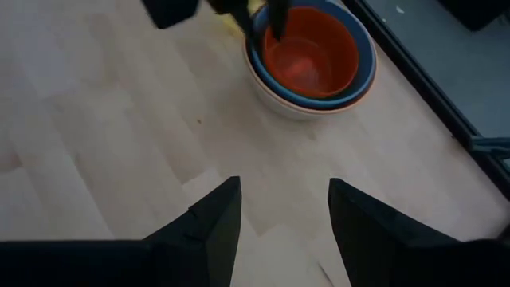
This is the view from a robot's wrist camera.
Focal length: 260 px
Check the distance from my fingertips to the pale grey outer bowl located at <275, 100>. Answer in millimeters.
Around 194 mm to the pale grey outer bowl located at <275, 100>.
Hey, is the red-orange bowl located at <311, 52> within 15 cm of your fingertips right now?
No
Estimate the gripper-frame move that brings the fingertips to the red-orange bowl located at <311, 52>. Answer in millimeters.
Measured from the fingertips in the tool frame, the red-orange bowl located at <311, 52> lies 66 mm to the right, 50 mm up and 291 mm forward.
